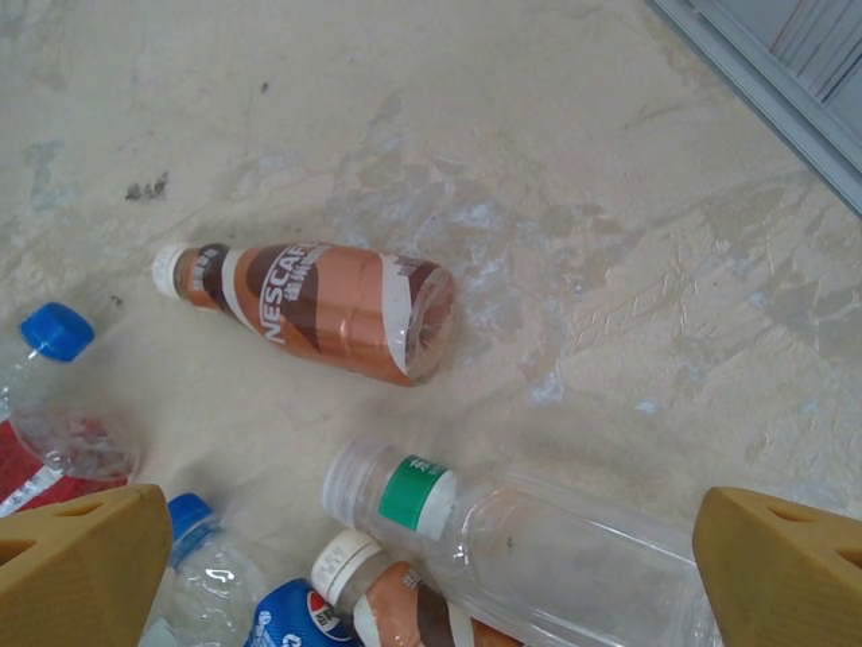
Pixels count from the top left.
Tell me if the green label is up or down from the blue cap at (55, 330) in this photo.
Answer:
down
Which direction on screen, down or up, brings the green label to the brown Nescafe bottle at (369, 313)?
Answer:
up
Where the brown Nescafe bottle is the reference, is the blue cap at (55, 330) right or left of it in the photo?
Answer:
left
To get to the blue cap at (55, 330), must the green label move right or left in the picture?
Answer:
left
Advancing 40 cm: do the gripper fingertips pass the blue cap at (55, 330)? (Y/N)
Answer:
Y
